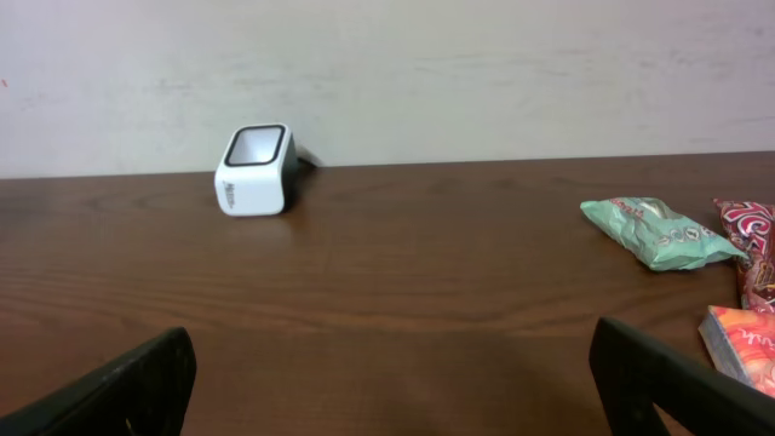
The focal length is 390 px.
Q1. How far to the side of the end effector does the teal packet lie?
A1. right: 0.250 m

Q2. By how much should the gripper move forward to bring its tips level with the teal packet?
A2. roughly 0.230 m

